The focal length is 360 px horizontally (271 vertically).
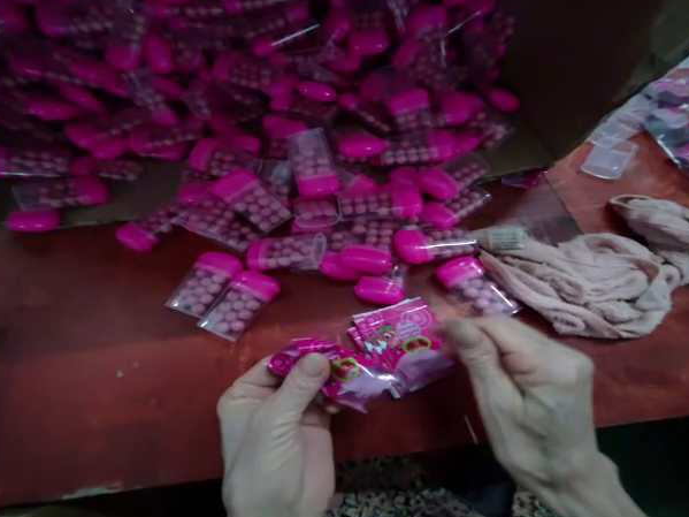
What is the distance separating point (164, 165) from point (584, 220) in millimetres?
407

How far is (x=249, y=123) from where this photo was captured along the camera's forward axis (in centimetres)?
39.0

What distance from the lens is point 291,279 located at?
30.2 centimetres

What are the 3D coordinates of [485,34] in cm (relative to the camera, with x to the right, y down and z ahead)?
(14.1, -29.8, 36.6)

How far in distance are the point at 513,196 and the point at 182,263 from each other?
31.8cm

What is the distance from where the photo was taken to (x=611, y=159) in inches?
14.31

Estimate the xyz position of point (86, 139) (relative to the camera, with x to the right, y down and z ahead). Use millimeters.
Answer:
(-232, -141, 314)

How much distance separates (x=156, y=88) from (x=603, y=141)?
1.466 feet

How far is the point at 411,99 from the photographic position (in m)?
0.339

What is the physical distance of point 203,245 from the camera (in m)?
0.317

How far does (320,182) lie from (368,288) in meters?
0.125

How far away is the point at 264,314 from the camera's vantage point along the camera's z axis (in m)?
0.287

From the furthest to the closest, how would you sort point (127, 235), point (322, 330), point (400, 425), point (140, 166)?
point (140, 166), point (127, 235), point (322, 330), point (400, 425)

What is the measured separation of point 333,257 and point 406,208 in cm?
7.8

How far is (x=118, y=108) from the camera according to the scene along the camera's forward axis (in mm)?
352

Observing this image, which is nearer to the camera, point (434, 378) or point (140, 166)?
point (434, 378)

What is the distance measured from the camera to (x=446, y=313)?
0.957ft

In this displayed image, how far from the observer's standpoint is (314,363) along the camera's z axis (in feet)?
0.634

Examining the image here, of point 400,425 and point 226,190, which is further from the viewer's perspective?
point 226,190

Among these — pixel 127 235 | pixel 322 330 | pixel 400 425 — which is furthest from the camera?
pixel 127 235

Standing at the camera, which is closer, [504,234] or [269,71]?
[504,234]

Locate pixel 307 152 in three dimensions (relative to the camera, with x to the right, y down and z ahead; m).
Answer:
(-0.032, -0.119, 0.304)

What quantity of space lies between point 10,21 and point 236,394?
0.442 m
